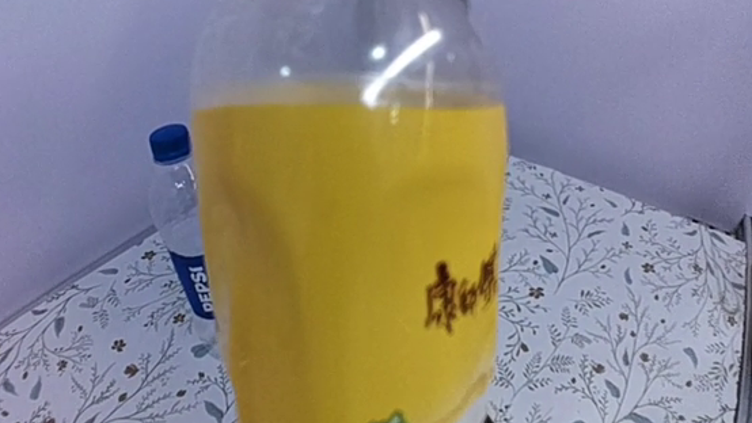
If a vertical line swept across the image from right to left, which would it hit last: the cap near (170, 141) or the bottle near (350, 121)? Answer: the cap
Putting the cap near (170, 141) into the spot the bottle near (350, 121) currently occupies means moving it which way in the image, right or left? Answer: right
